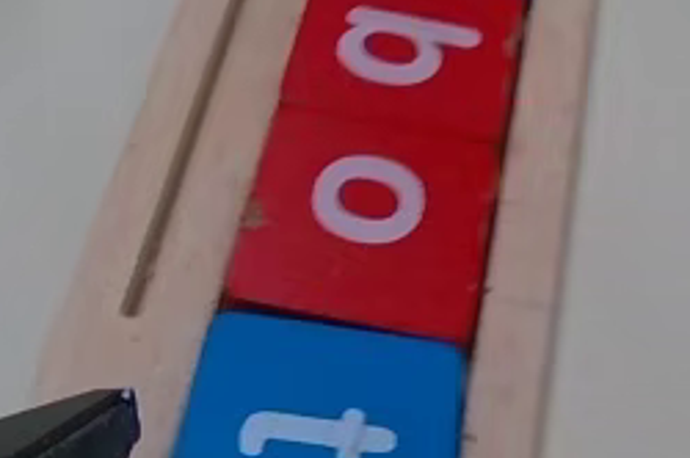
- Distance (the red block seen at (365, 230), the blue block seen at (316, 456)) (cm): 3
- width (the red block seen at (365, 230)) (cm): 3
